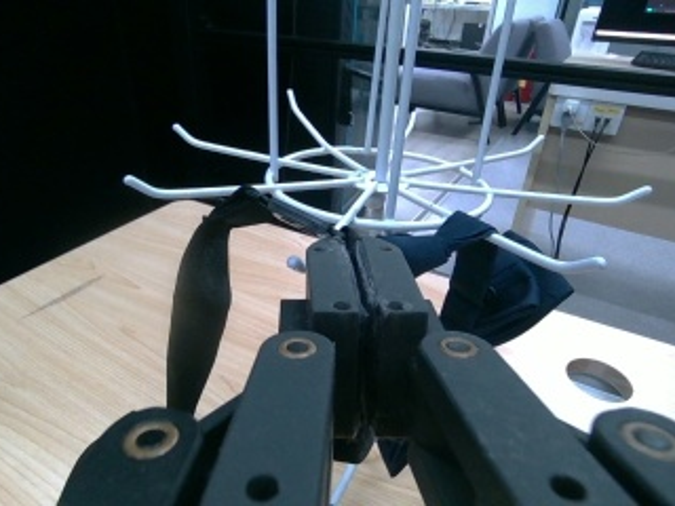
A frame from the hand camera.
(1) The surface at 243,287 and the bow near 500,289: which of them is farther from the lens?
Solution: the surface at 243,287
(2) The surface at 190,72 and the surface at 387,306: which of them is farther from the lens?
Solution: the surface at 190,72
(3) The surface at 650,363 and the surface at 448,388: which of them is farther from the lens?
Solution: the surface at 650,363
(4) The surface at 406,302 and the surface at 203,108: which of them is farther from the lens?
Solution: the surface at 203,108
